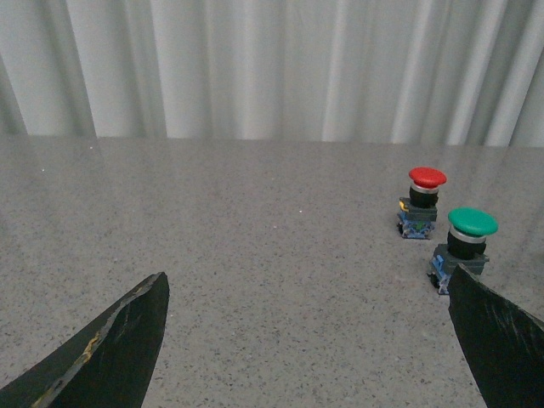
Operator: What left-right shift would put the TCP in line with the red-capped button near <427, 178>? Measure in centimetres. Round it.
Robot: 16 cm to the right to line up with the red-capped button near <427, 178>.
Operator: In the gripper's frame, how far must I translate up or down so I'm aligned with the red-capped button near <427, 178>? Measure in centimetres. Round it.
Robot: The up/down offset of the red-capped button near <427, 178> from the tool axis, in the end effector's frame, is 8 cm down.
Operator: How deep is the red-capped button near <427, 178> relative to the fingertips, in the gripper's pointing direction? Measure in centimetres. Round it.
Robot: Approximately 25 cm.
